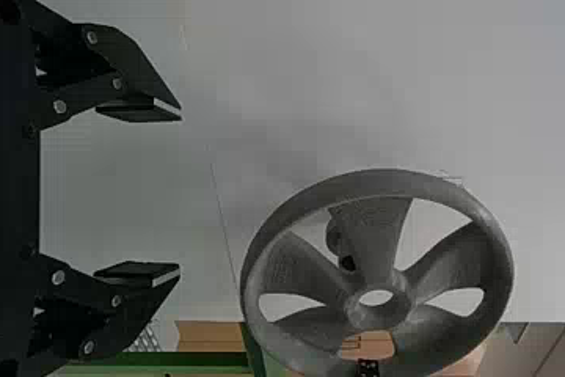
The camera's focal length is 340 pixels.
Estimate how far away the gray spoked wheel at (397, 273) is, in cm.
34.5
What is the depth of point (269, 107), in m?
0.433
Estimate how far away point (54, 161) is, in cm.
47.9
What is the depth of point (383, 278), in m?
0.340
